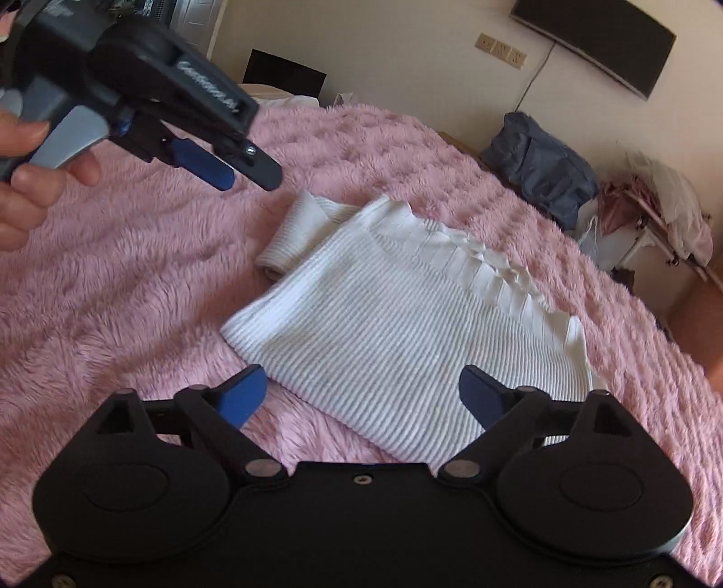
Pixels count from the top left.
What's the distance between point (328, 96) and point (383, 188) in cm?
167.8
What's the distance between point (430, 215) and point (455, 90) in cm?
140.1
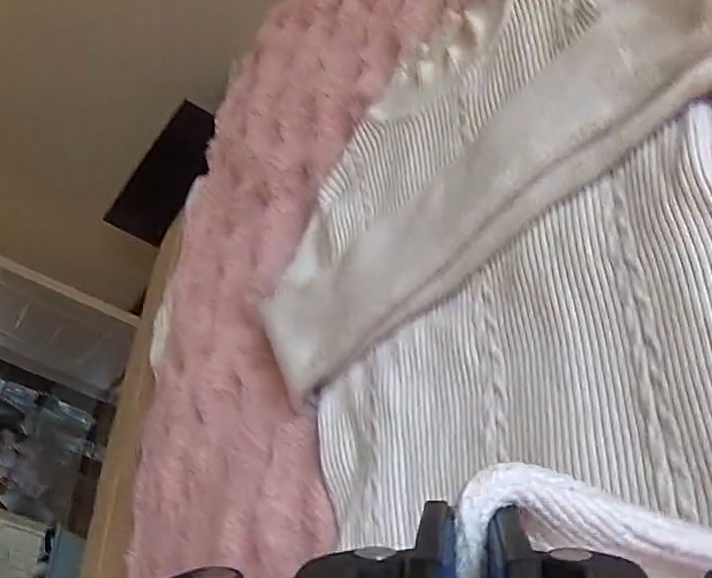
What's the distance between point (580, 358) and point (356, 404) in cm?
18.2
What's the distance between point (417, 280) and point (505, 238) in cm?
6.5
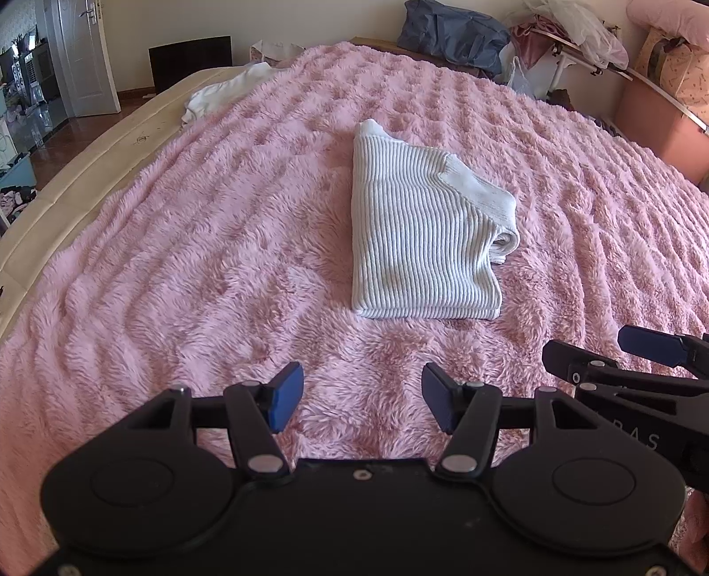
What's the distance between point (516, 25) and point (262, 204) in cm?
167.3
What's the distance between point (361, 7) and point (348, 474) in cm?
199.8
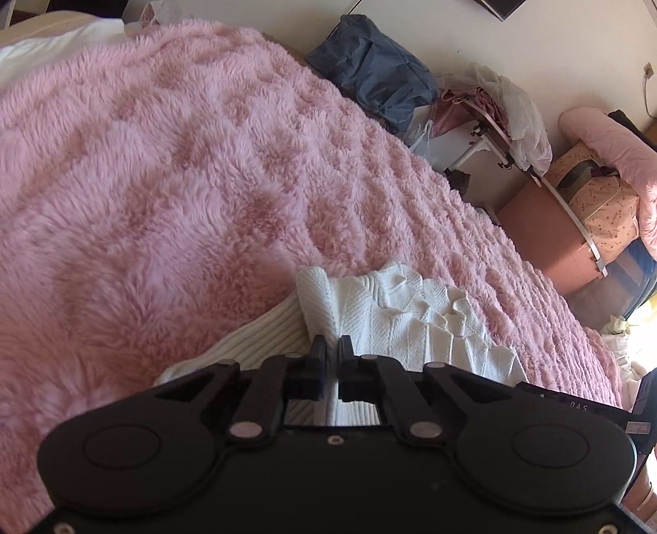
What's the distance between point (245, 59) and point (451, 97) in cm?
116.0
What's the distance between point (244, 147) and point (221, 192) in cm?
5.9
